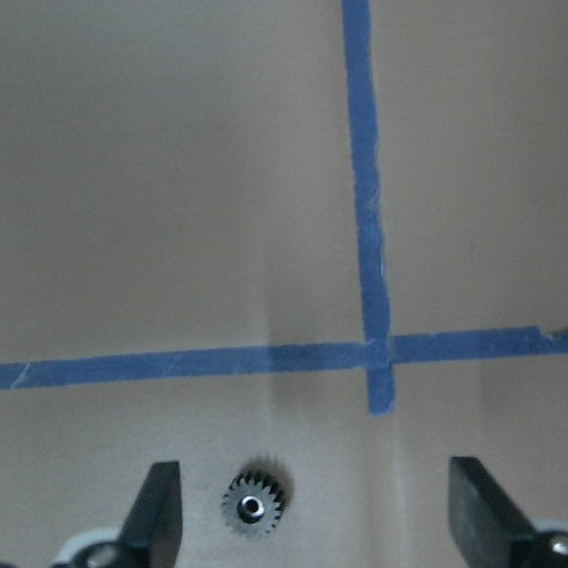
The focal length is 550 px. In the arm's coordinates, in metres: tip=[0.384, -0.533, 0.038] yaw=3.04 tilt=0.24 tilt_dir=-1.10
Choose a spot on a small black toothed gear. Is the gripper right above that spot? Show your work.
Small black toothed gear: at (254, 497)
Where the gripper would land: (321, 450)
Offset right in the image: about -0.025 m
Offset up in the image: about -0.017 m
Image right, in the arm's axes = (cos(yaw), sin(yaw)) = (cos(3.04), sin(3.04)) = (-0.995, 0.101)
Image up, in the arm's axes = (-sin(yaw), cos(yaw)) = (-0.101, -0.995)
Move = offset right * image right + offset up * image up = -0.025 * (-0.995, 0.101) + (-0.017) * (-0.101, -0.995) = (0.027, 0.014) m
New position = tip + move = (0.384, -0.533) + (0.027, 0.014) = (0.411, -0.519) m
Distance to move = sqrt(0.027^2 + 0.014^2) = 0.030 m
Lined up (within 0.02 m)? 0.030 >= 0.02, so no
